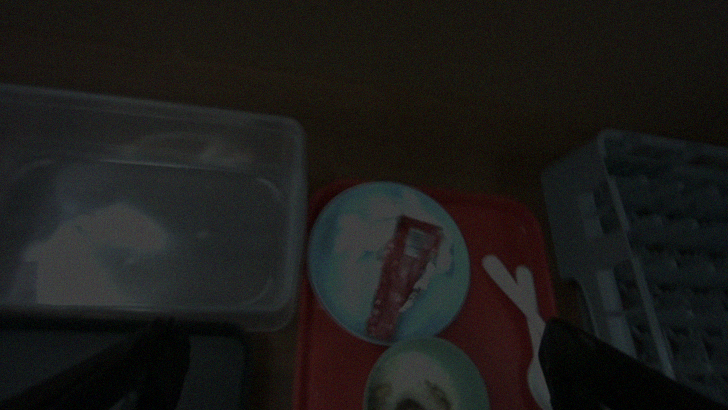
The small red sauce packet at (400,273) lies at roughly thirty-nine centimetres from the camera.
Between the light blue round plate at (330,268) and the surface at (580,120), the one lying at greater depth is the surface at (580,120).
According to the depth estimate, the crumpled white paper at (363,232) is forty-three centimetres from the camera.
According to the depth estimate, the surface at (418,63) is fifty centimetres from the camera.
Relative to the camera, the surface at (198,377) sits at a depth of thirty-four centimetres.
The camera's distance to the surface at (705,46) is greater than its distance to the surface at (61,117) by thirteen centimetres.
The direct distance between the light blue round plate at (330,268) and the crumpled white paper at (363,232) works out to six centimetres.
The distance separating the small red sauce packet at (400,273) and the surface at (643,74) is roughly forty-six centimetres.
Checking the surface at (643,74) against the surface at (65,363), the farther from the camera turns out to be the surface at (643,74).
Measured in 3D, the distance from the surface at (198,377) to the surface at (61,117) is twenty-eight centimetres.
